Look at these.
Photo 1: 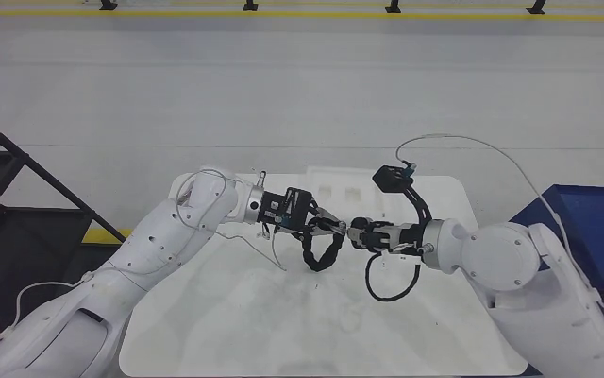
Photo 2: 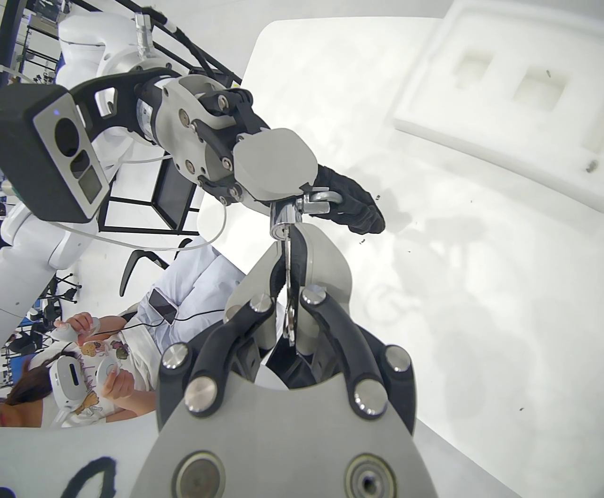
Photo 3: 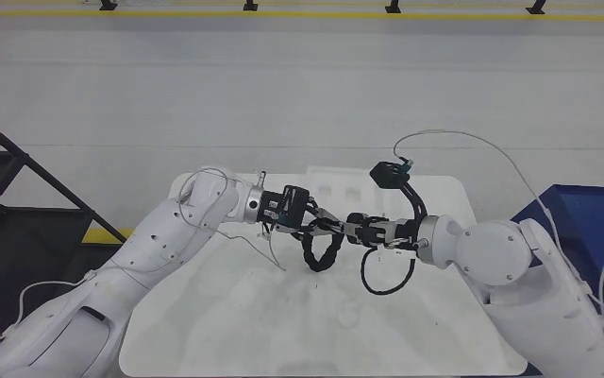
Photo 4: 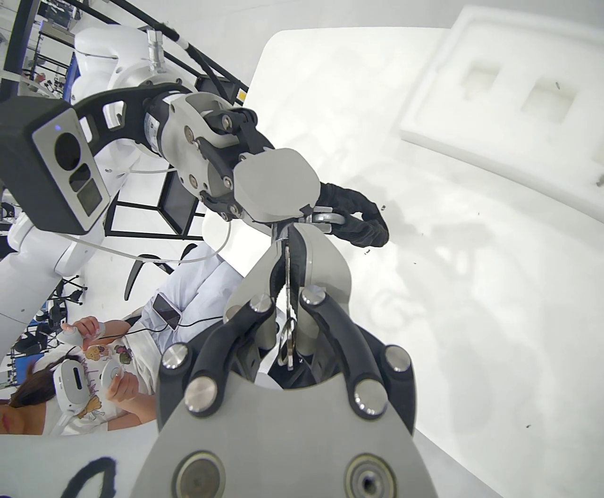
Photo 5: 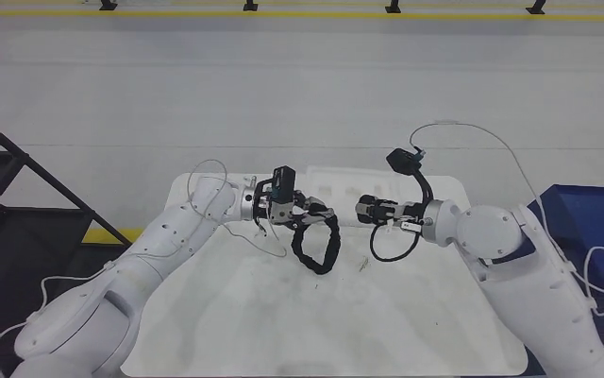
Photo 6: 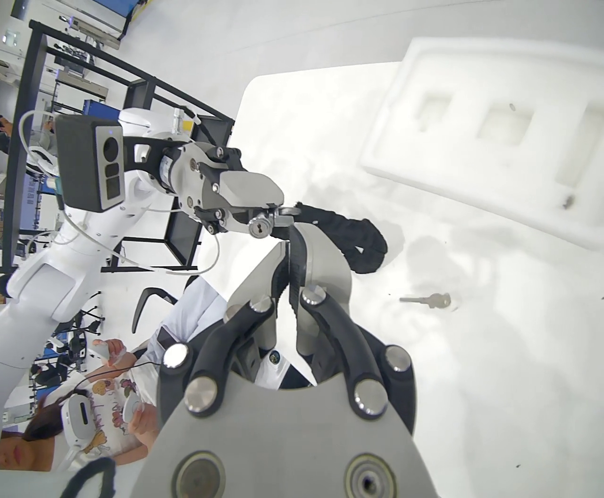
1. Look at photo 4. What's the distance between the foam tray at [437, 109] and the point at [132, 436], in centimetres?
about 65.5 centimetres
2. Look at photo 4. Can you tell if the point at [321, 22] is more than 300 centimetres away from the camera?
no
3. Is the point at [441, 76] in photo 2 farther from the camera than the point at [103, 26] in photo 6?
no
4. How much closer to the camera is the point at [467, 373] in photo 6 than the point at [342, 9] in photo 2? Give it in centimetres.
80.9 centimetres
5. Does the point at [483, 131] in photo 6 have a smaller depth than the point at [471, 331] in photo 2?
yes
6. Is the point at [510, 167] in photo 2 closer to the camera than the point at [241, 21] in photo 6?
yes
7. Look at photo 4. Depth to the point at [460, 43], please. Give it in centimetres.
about 29.4 centimetres
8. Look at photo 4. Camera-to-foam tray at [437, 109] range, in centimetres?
about 31.4 centimetres
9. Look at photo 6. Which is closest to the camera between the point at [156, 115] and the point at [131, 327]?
the point at [156, 115]
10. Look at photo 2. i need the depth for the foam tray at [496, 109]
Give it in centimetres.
about 27.5 centimetres
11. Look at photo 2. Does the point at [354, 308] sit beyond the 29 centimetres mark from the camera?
yes
